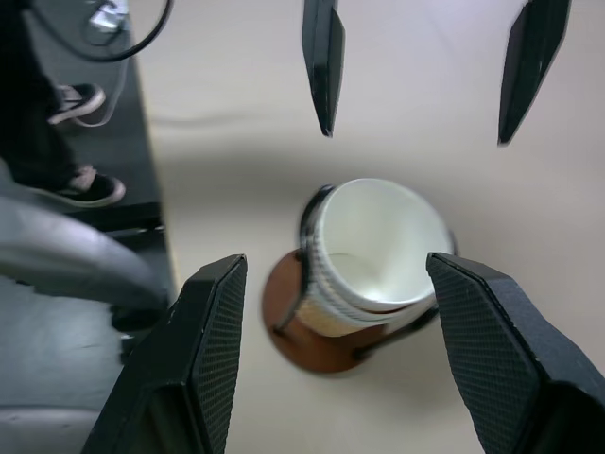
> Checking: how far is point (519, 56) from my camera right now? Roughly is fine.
6 in
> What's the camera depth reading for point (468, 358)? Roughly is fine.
3 in
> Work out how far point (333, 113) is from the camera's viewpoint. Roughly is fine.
6 in
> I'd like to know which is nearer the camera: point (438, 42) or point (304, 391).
point (304, 391)
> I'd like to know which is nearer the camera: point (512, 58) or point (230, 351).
point (230, 351)
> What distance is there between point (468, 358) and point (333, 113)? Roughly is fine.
5 in
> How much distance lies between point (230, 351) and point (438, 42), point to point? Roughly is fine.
22 in
